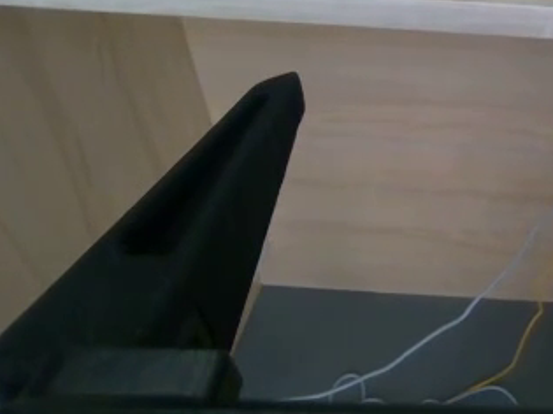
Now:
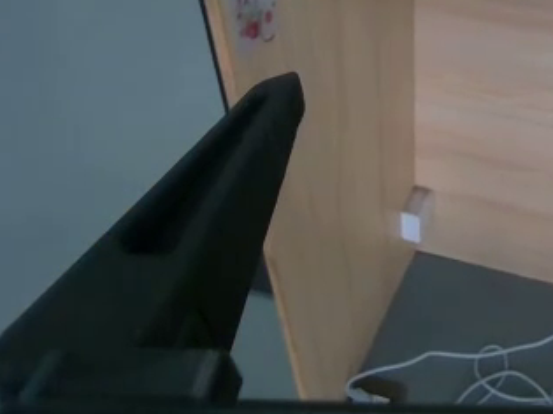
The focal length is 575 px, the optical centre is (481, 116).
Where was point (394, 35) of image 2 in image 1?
[151, 66]
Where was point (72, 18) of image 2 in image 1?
out of view
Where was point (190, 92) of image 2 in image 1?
hidden
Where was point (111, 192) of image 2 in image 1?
out of view
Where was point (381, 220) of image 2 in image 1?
hidden
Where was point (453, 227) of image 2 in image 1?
[292, 253]
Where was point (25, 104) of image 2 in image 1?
out of view
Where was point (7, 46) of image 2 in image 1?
out of view
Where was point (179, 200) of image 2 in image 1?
on the gripper
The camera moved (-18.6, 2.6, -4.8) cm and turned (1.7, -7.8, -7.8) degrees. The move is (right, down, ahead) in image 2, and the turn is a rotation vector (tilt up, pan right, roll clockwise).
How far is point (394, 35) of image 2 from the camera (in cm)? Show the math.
Same point in image 1: (151, 66)
Lens distortion: small
Corrected for the turn = (151, 66) rotated by (-1.7, 7.8, 7.8) degrees = (256, 49)
Parallax in x = 256 - 394 = -138 px
Pixels from centre = 256 - 481 = -225 px
Depth = (focal length · move right - pixels from centre · move ahead) / parallax = (575 · (-18.6) - (-225) · (-4.8)) / (-138) = (-10695 - 1080) / (-138) = -11775 / (-138) = 85.3 cm
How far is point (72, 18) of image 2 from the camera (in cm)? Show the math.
Same point in image 1: out of view, so can't triangulate
Depth ≈ 208.0 cm
